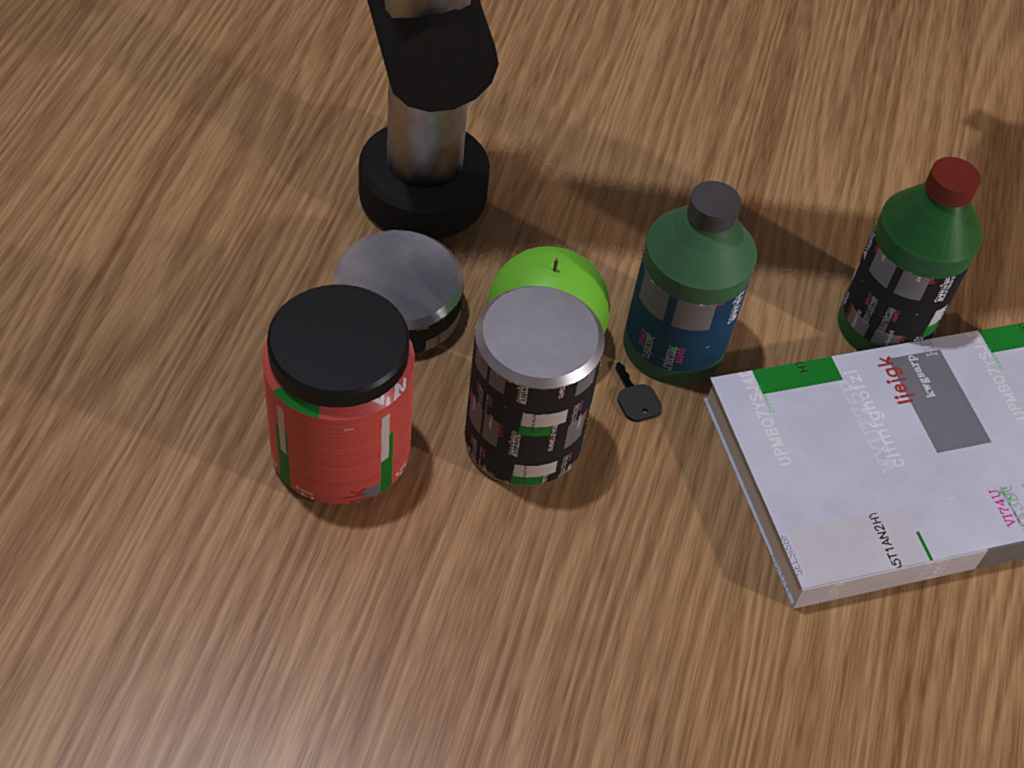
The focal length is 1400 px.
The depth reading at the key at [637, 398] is 90.4 centimetres.
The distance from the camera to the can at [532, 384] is 77.4 centimetres.
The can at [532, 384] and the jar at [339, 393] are 10.6 centimetres apart.
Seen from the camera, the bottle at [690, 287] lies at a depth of 84.0 centimetres.
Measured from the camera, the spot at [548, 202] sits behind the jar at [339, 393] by 25.2 centimetres.
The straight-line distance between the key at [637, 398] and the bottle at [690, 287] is 9.7 centimetres.
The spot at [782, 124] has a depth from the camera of 107.5 centimetres.
